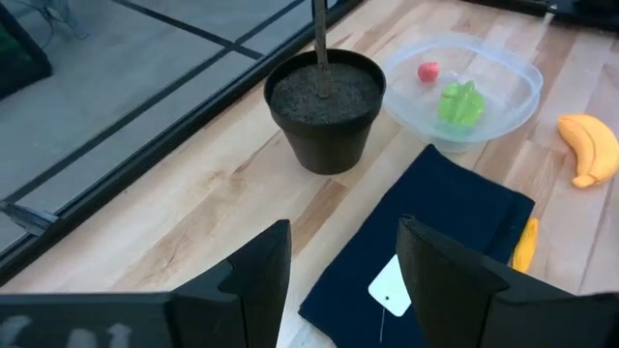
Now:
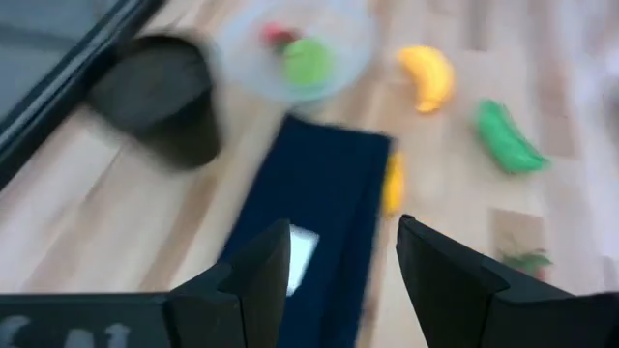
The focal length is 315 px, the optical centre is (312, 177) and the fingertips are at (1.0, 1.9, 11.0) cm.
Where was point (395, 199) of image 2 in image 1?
[525, 263]
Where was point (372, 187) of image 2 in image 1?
[504, 242]
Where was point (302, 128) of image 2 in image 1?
[439, 163]
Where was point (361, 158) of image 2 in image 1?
[494, 209]
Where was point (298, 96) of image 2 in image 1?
[441, 135]
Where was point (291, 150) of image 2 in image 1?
[424, 182]
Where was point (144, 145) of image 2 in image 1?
[292, 143]
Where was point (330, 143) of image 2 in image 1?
[464, 187]
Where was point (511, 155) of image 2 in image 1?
out of view
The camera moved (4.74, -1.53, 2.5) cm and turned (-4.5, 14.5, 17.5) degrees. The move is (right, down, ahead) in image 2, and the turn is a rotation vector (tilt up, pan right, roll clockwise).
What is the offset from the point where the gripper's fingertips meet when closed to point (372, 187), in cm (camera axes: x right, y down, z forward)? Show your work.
In image 1: (504, 242)
Lens distortion: small
Corrected for the turn = (504, 242) rotated by (4.5, -14.5, -17.5) degrees = (413, 169)
Shift in x = 413 − 372 = 41 px
Pixels from centre = 413 − 312 = 101 px
Depth = (focal length × move right − pixels from centre × move ahead) / shift = (315 × 4.74 − 101 × 2.5) / 41 = (1493.1 − 252.5) / 41 = 1240.6 / 41 = 30.3 cm
Right of the camera = (x − centre x) × depth / focal length = (372 − 312) × 30.3 / 315 = 5.8 cm
Down from the camera = (y − centre y) × depth / focal length = (187 − 177) × 30.3 / 315 = 1.0 cm
Offset = (right, down, depth) − fingertips = (5.8, 1.0, 30.3) − (1.0, 1.9, 11.0) = (4.8, -0.9, 19.3) cm
Is that point where the fingertips would close? no
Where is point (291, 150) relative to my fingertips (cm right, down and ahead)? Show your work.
In image 1: (424, 182)
Lens distortion: small
Corrected for the turn = (424, 182) rotated by (4.5, -14.5, -17.5) degrees = (334, 137)
Shift in x = 334 − 291 = 43 px
Pixels from centre = 334 − 312 = 22 px
Depth = (focal length × move right − pixels from centre × move ahead) / shift = (315 × 4.74 − 22 × 2.5) / 43 = (1493.1 − 55) / 43 = 1438.1 / 43 = 33.4 cm
Right of the camera = (x − centre x) × depth / focal length = (291 − 312) × 33.4 / 315 = -2.2 cm
Down from the camera = (y − centre y) × depth / focal length = (150 − 177) × 33.4 / 315 = -2.9 cm
Offset = (right, down, depth) − fingertips = (-2.2, -2.9, 33.4) − (1.0, 1.9, 11.0) = (-3.2, -4.8, 22.4) cm
Is that point where the fingertips would close? no
